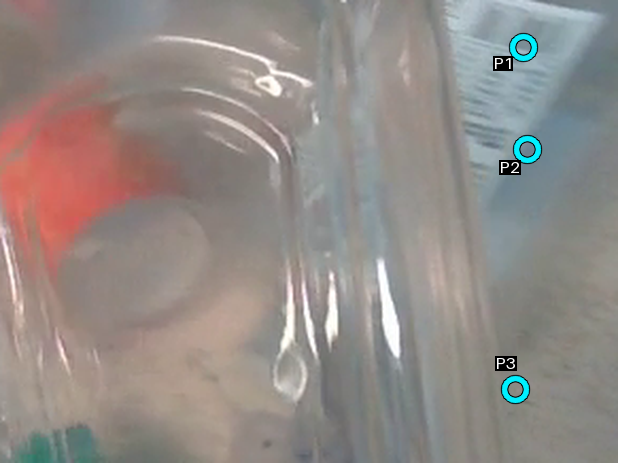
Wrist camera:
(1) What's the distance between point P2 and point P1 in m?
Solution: 0.036
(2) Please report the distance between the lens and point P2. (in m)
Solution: 0.239
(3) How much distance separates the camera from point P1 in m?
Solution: 0.256
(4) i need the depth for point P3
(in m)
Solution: 0.255
